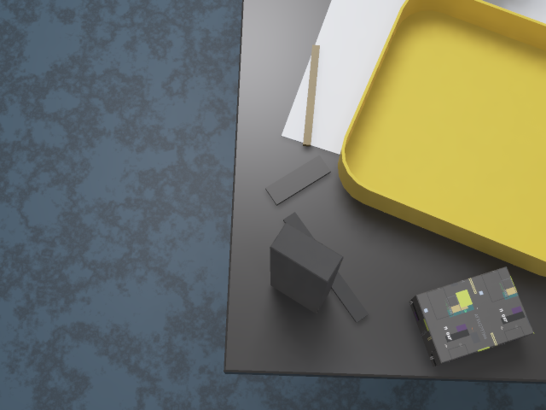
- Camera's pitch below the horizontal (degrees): 73
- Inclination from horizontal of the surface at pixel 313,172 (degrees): 0
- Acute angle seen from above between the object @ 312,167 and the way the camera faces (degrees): 57
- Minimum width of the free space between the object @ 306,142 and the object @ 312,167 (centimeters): 1.3
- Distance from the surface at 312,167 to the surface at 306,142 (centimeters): 2.8
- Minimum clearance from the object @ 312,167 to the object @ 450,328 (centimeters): 15.1
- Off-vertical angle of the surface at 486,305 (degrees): 90
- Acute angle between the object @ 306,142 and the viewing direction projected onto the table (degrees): 6
